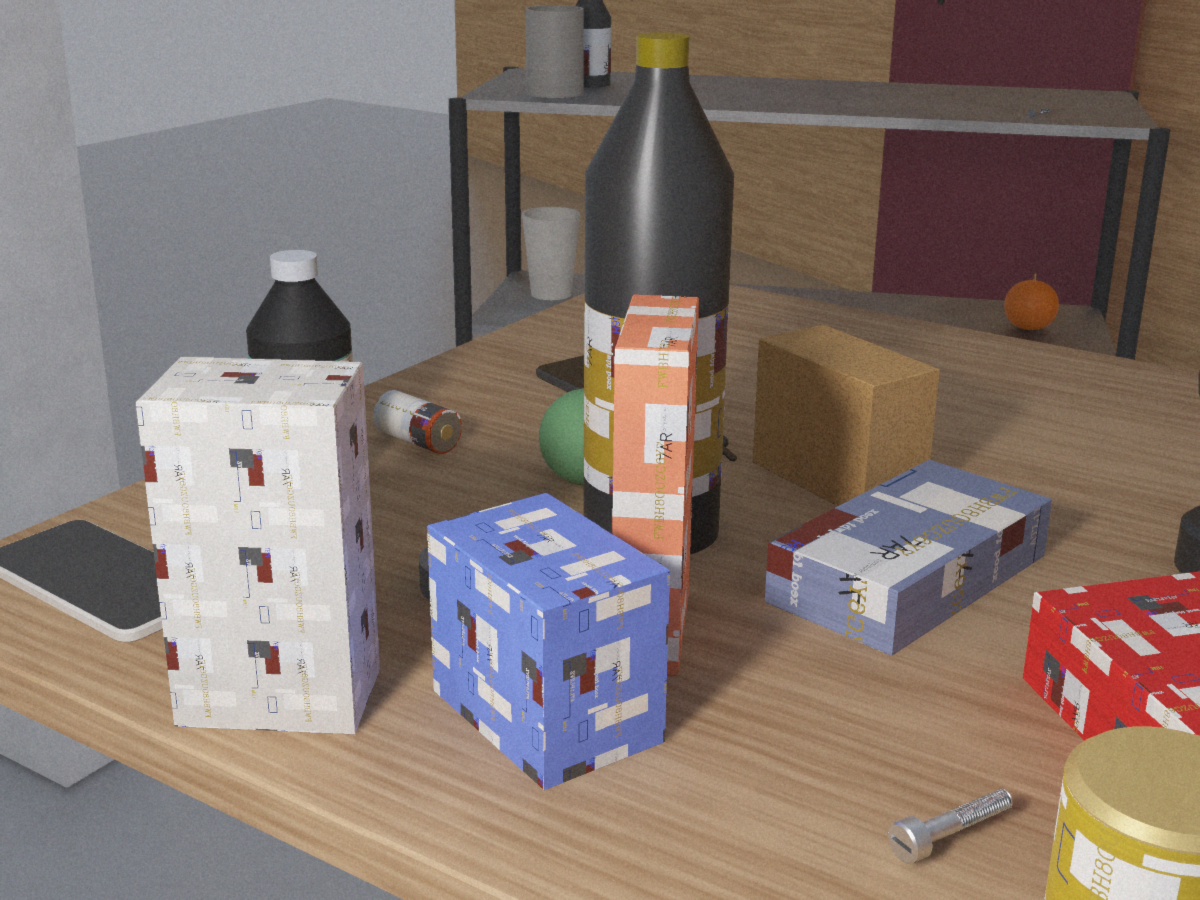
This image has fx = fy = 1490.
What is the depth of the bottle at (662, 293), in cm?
88.6
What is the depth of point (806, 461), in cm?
101.9
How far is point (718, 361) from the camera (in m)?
0.899
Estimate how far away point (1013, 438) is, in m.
1.117
